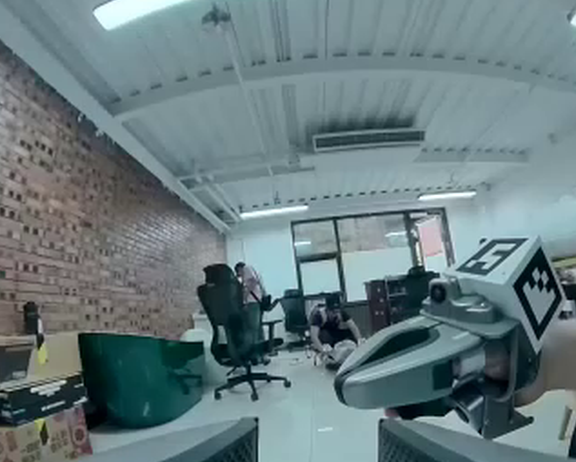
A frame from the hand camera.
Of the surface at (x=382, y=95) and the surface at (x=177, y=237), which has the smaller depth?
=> The surface at (x=382, y=95) is nearer.
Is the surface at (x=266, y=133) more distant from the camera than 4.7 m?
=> No.
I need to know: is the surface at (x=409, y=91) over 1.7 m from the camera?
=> Yes.
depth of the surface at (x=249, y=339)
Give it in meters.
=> It's 2.15 m away.
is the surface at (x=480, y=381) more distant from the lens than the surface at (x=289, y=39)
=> No.
